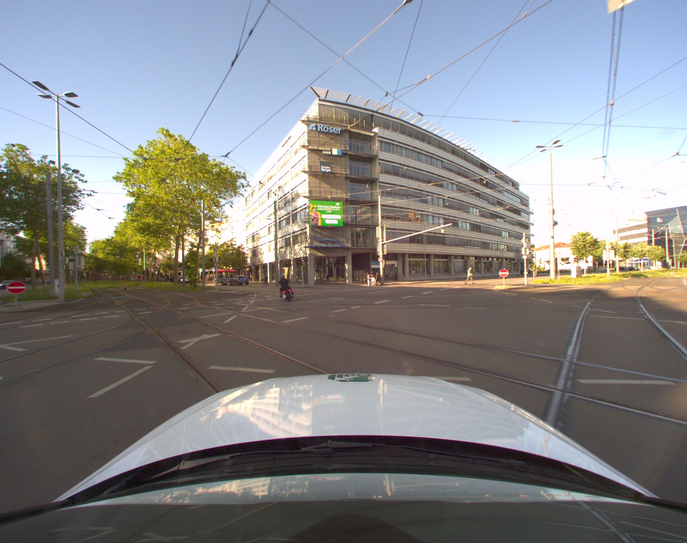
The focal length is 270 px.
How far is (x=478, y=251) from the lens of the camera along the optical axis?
172 feet

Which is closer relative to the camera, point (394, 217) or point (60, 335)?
point (60, 335)

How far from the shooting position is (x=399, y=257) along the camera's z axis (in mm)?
41720

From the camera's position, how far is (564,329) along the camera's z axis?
20.4ft

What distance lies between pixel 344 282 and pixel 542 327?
32.6 metres

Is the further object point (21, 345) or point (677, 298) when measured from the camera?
point (677, 298)

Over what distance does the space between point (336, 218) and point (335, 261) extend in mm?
8678

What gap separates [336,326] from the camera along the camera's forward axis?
7215 millimetres

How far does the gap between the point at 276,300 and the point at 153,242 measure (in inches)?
1767

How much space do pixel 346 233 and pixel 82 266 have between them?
2744 centimetres

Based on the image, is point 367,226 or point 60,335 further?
point 367,226

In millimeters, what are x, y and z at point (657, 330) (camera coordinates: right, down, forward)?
(7022, 1286, 5908)

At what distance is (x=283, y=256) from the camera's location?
146 ft

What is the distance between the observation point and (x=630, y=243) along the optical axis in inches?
1798

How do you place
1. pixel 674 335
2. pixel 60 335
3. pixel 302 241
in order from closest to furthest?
pixel 674 335, pixel 60 335, pixel 302 241

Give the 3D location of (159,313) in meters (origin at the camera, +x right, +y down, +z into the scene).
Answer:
(-7.36, 1.66, 10.83)

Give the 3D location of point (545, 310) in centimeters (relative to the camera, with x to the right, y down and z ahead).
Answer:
(690, 132, 907)

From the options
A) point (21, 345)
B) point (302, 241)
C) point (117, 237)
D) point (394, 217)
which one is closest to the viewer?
point (21, 345)

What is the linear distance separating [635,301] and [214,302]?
1958 cm

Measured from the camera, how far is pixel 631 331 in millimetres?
5836

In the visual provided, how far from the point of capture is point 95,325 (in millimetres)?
8475

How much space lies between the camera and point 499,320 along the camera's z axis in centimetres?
745

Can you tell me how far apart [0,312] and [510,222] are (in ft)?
258
